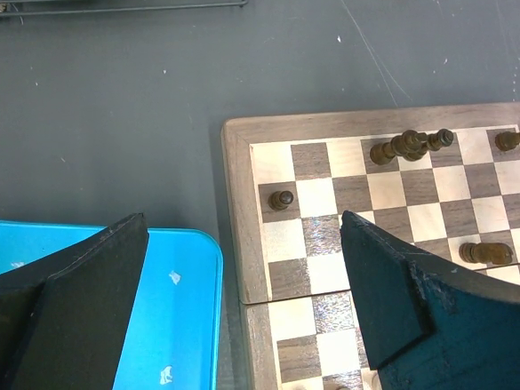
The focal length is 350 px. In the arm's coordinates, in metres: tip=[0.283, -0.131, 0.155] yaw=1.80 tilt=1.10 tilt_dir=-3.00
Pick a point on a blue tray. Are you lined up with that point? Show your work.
Blue tray: at (171, 340)
Where the gripper would land, going straight down: (216, 237)
Error right in the image: about -0.034 m
Error up in the image: about -0.078 m
Image right, in the arm's axes = (cos(yaw), sin(yaw)) = (cos(1.80), sin(1.80)) = (-0.227, 0.974)
Image up, in the arm's axes = (-sin(yaw), cos(yaw)) = (-0.974, -0.227)
Move = error right * image right + error up * image up = -0.034 * (-0.227, 0.974) + (-0.078) * (-0.974, -0.227) = (0.084, -0.015) m
Target = tip + move = (0.283, -0.131) + (0.084, -0.015) = (0.367, -0.146) m
Distance to move = sqrt(0.084^2 + (-0.015)^2) = 0.085 m
Lined up (within 0.02 m)? 0.085 >= 0.02, so no
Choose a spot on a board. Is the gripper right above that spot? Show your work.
Board: at (455, 196)
Where the gripper would land, going straight down: (216, 237)
Error right in the image: about 0.201 m
Error up in the image: about 0.033 m
Image right, in the arm's axes = (cos(yaw), sin(yaw)) = (cos(1.80), sin(1.80)) = (-0.227, 0.974)
Image up, in the arm's axes = (-sin(yaw), cos(yaw)) = (-0.974, -0.227)
Move = error right * image right + error up * image up = 0.201 * (-0.227, 0.974) + 0.033 * (-0.974, -0.227) = (-0.078, 0.188) m
Target = tip + move = (0.283, -0.131) + (-0.078, 0.188) = (0.205, 0.057) m
Distance to move = sqrt((-0.078)^2 + 0.188^2) = 0.204 m
Lined up (within 0.02 m)? 0.204 >= 0.02, so no
